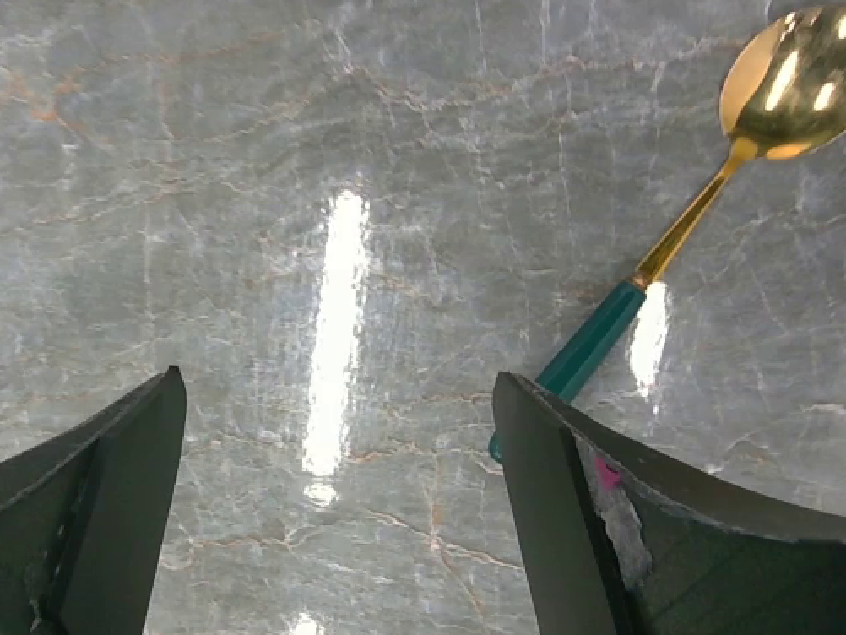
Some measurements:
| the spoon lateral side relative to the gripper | right |
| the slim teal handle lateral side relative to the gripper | right |
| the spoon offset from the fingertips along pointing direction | 92 mm |
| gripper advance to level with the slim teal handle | 54 mm |
